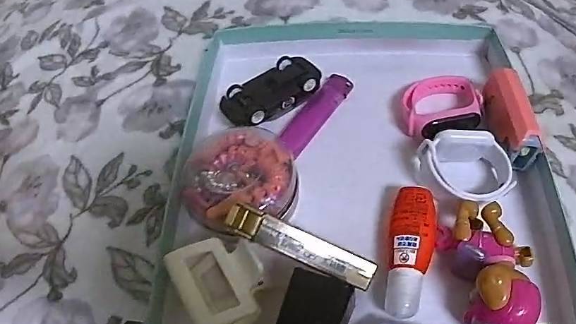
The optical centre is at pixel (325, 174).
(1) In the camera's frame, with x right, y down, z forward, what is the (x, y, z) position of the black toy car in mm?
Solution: (-37, -77, 297)
